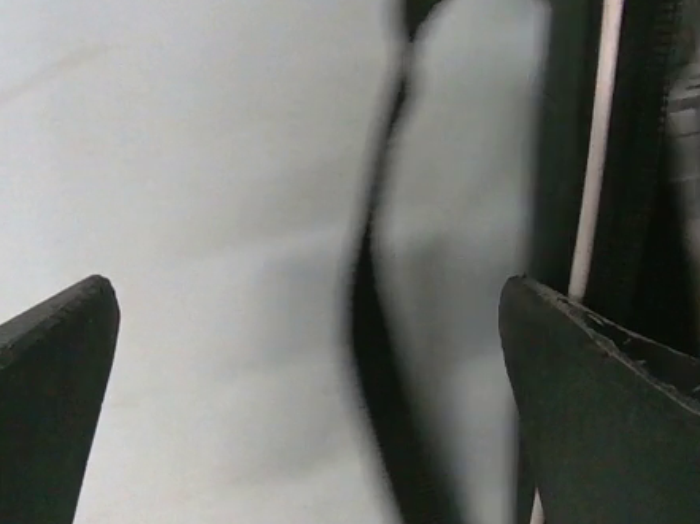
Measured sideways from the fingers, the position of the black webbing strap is 3.7 cm to the right.
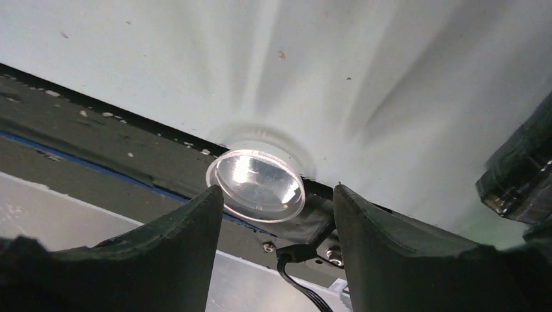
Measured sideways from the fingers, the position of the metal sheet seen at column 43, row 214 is 25.0 cm to the left.
